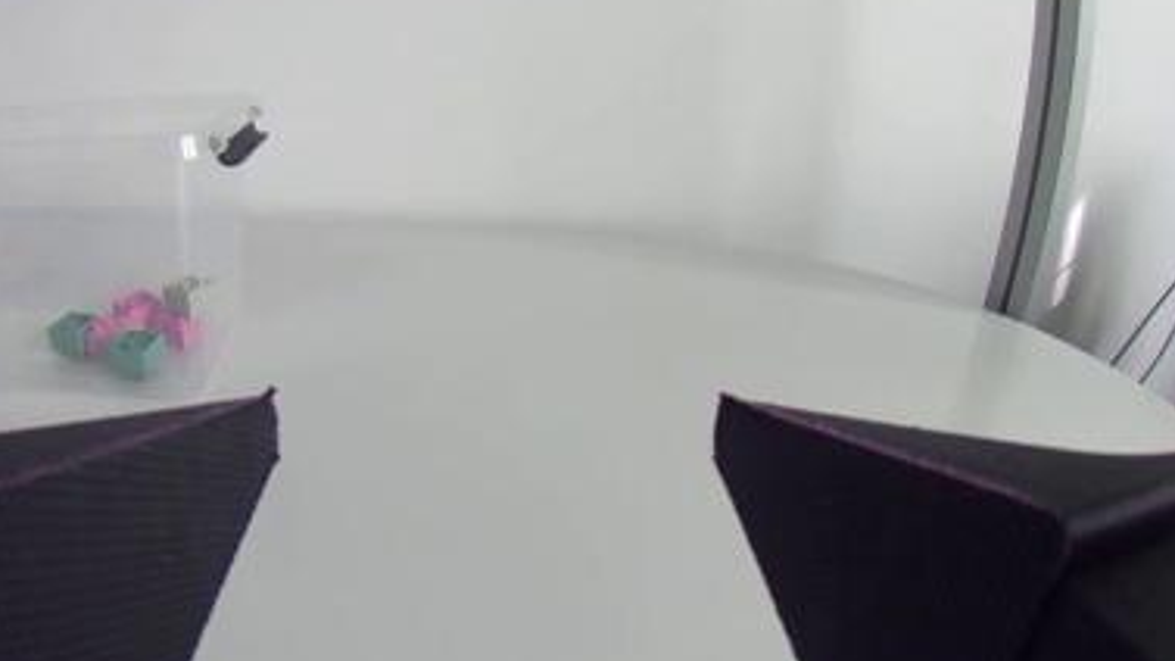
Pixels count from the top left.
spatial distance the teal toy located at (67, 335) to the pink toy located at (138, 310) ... 6.4 centimeters
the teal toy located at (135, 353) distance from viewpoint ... 40.6 centimeters
